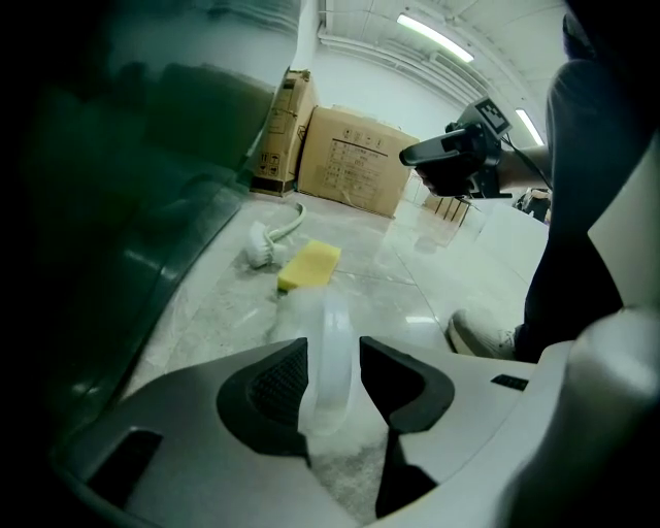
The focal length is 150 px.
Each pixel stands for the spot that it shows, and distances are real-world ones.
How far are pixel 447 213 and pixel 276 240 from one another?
3223 mm

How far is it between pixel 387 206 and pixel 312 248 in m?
0.675

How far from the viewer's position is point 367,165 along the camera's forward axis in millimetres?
687

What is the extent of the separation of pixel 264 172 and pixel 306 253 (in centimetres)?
56.4

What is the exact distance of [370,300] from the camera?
0.269 metres

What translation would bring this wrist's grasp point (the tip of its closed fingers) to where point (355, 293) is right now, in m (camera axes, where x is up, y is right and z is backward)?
(-0.001, 0.037, -0.166)

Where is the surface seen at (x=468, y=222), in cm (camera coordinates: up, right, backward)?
(74.3, 247.2, -218.6)

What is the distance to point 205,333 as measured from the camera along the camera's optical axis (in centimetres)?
14.9

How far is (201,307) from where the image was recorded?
0.568 ft

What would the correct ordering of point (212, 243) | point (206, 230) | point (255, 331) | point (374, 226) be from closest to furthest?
point (255, 331) < point (206, 230) < point (212, 243) < point (374, 226)

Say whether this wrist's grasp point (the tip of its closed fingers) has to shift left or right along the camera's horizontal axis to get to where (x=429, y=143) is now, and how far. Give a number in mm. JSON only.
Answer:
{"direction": "right", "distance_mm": 126}

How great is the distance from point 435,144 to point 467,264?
2.339ft

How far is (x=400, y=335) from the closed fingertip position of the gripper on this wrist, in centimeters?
16.2

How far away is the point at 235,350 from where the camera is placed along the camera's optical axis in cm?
14.8

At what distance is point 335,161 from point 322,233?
0.488 metres

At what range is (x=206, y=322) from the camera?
0.161 meters

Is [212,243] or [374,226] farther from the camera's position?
[374,226]

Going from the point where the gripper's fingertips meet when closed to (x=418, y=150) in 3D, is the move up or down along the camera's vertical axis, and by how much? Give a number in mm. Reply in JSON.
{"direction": "up", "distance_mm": 210}

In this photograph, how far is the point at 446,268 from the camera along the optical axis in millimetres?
486

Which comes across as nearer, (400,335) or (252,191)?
(400,335)

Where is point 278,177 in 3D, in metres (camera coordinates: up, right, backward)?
(0.385, -0.231, -0.624)

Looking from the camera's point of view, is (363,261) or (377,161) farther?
(377,161)

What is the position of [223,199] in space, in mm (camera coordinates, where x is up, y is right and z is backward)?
(140, -235, -285)

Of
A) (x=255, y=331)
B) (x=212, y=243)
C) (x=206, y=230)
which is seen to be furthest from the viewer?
(x=212, y=243)

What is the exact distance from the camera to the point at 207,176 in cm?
18.8

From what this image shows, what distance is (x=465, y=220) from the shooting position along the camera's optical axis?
2.198 m

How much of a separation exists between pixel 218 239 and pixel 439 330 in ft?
1.622
